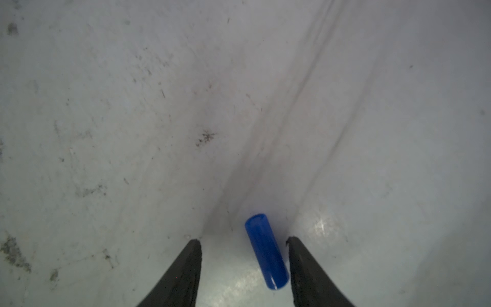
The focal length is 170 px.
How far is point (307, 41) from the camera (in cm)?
9.6
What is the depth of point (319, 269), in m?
0.069
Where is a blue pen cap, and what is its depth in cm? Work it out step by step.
Location: (261, 237)
Edges: (256, 256), (278, 247)
Size in the image = sqrt((278 - 256)^2 + (256 - 247)^2) = 24 px
Actual size ≈ 1.3 cm
Depth = focal length * actual size / size in the image = 170 * 1.3 / 24 = 9.2 cm
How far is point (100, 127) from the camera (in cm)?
10.9
